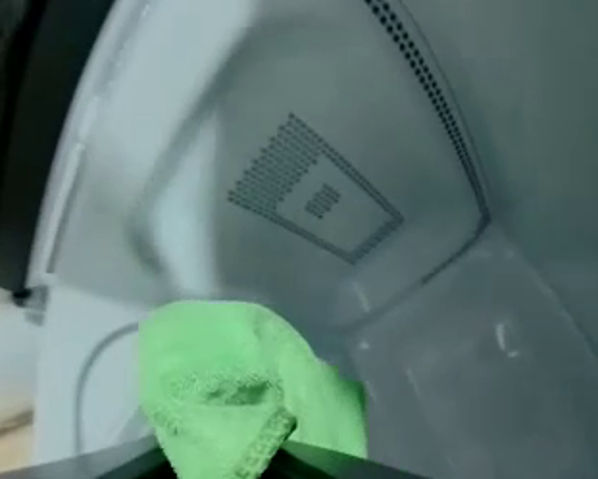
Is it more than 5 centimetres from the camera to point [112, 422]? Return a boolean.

True

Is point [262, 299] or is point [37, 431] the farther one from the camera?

Point [262, 299]

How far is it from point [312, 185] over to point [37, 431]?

~18.5 centimetres

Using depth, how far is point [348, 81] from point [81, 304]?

~15.4 centimetres

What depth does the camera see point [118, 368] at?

~10.2 centimetres

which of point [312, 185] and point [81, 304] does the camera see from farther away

Point [312, 185]

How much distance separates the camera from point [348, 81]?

~12.1 centimetres

